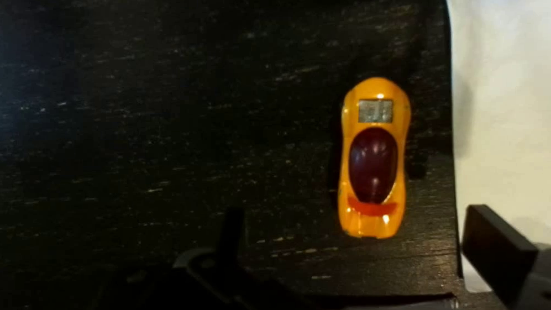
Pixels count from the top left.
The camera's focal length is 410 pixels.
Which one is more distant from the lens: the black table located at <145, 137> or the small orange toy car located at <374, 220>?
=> The black table
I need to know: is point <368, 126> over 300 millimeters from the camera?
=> No
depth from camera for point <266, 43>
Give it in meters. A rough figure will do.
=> ~0.19 meters
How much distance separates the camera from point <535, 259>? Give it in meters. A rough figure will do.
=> ~0.11 meters
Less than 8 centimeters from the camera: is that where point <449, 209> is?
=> No
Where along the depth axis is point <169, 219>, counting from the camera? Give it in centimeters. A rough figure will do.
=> ~22 centimeters
